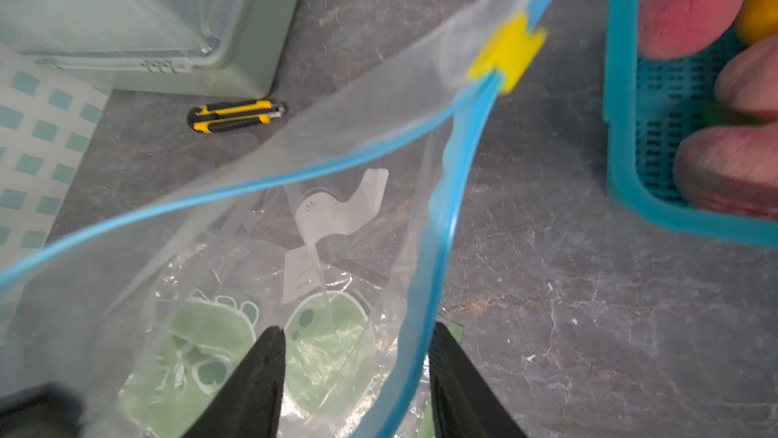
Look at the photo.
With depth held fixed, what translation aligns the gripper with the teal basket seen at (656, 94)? right: 28.5 cm, then up: 3.2 cm
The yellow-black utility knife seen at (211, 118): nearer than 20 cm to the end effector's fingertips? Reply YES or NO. NO
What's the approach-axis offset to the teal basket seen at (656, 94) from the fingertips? 22.6 cm
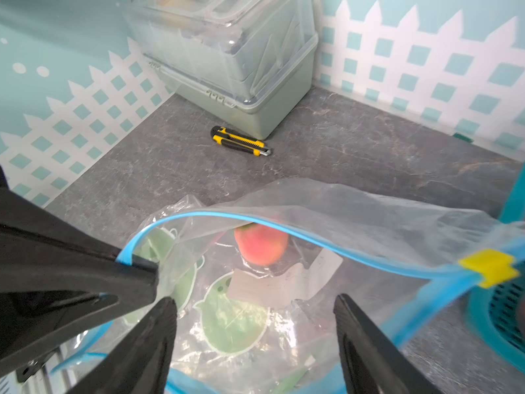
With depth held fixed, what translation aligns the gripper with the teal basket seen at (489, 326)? right: 20.6 cm, then down: 9.8 cm
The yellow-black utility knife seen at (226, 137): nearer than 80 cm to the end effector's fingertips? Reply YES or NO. YES
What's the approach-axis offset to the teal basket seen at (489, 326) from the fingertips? 6.3 cm
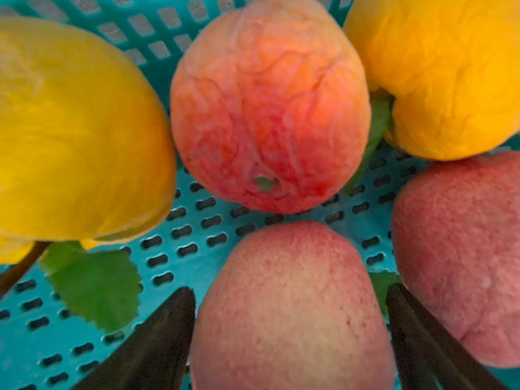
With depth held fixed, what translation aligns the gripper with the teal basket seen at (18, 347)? left: 13.1 cm, then down: 3.8 cm
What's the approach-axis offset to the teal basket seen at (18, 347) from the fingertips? 0.6 cm
